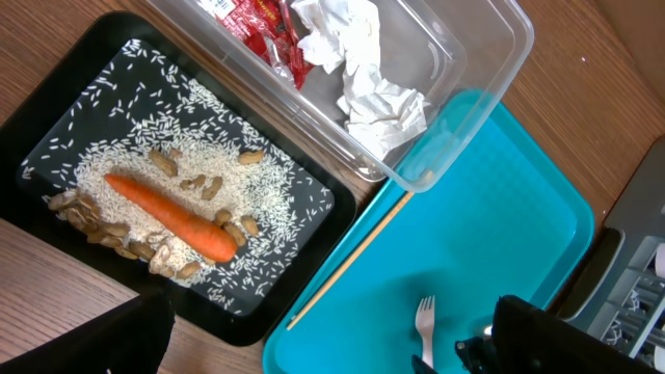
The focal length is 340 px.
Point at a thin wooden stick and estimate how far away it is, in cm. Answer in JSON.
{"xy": [370, 239], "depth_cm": 38.3}
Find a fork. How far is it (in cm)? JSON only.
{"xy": [426, 308], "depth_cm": 41.3}
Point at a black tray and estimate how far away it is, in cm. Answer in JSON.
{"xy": [116, 27], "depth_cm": 28.0}
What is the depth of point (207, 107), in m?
0.319
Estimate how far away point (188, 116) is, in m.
0.315
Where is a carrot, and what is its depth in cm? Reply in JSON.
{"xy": [206, 238], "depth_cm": 30.8}
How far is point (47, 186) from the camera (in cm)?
28.9
